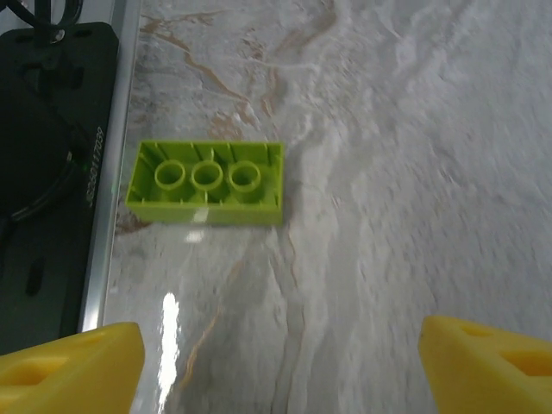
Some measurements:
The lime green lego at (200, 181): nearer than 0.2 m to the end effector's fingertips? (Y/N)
Y
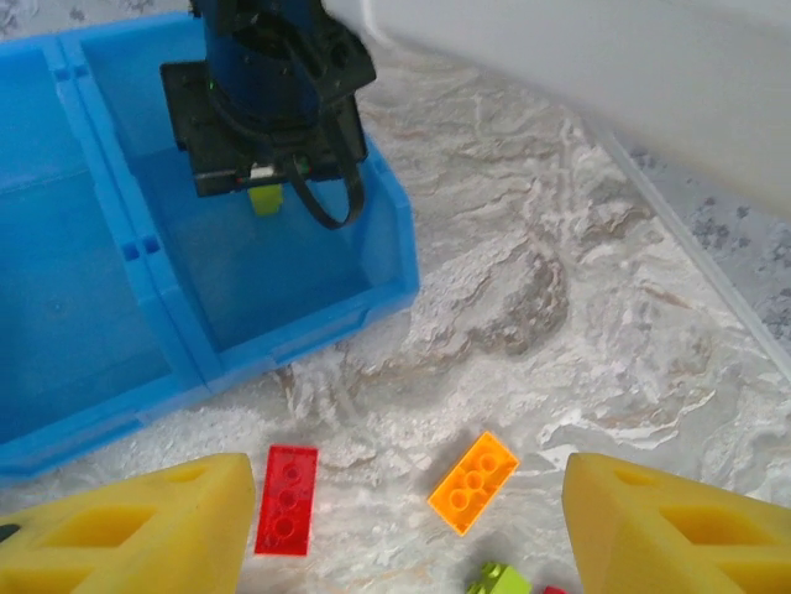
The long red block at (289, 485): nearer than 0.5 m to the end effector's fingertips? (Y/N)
Y
